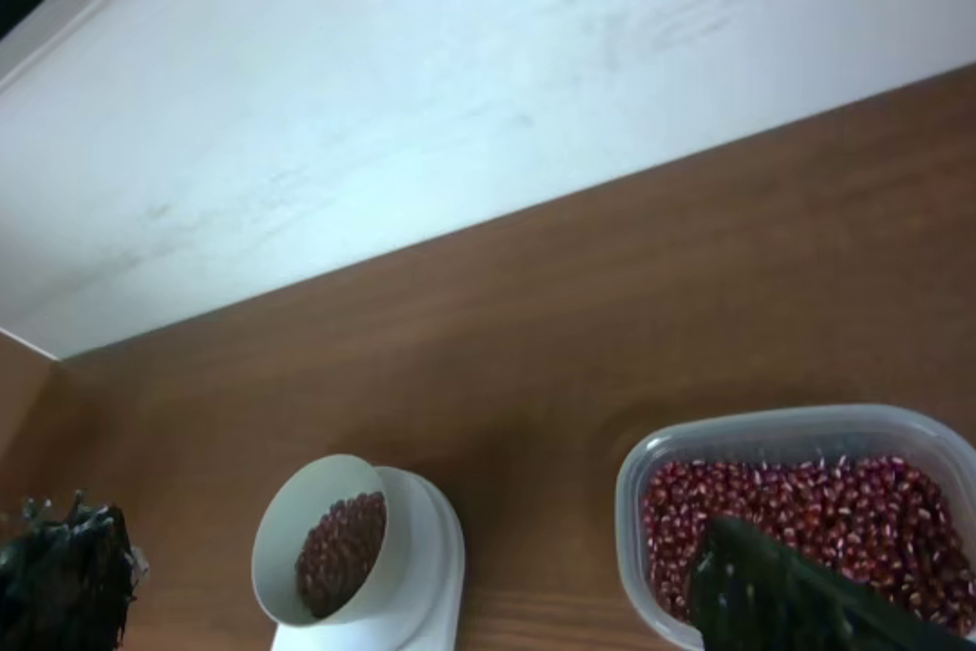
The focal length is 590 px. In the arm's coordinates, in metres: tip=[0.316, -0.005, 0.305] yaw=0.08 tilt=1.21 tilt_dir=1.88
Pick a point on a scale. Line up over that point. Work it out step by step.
Scale: pixel (414, 624)
Spot straight below the gripper: below the picture
Gap right in the picture ~ -0.172 m
Gap up in the picture ~ 0.070 m
Picture right, in the arm's axes = (cos(yaw), sin(yaw)) = (cos(0.08), sin(0.08)) = (0.997, 0.080)
Picture up, in the arm's axes = (-sin(yaw), cos(yaw)) = (-0.080, 0.997)
Move = gap right * picture right + gap up * picture up = -0.172 * (0.997, 0.080) + 0.070 * (-0.080, 0.997) = (-0.177, 0.056) m
New position = tip + move = (0.316, -0.005) + (-0.177, 0.056) = (0.139, 0.051) m
Length of the move = sqrt((-0.177)**2 + 0.056**2) = 0.186 m
Lined up before the move (within 0.02 m)? 0.186 >= 0.02, so no
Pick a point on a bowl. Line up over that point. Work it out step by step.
Bowl: pixel (338, 476)
Spot straight below the gripper: below the picture
Gap right in the picture ~ -0.220 m
Gap up in the picture ~ 0.173 m
Picture right, in the arm's axes = (cos(yaw), sin(yaw)) = (cos(0.08), sin(0.08)) = (0.997, 0.080)
Picture up, in the arm's axes = (-sin(yaw), cos(yaw)) = (-0.080, 0.997)
Move = gap right * picture right + gap up * picture up = -0.220 * (0.997, 0.080) + 0.173 * (-0.080, 0.997) = (-0.233, 0.155) m
New position = tip + move = (0.316, -0.005) + (-0.233, 0.155) = (0.083, 0.150) m
Length of the move = sqrt((-0.233)**2 + 0.155**2) = 0.280 m
Lined up before the move (within 0.02 m)? 0.280 >= 0.02, so no
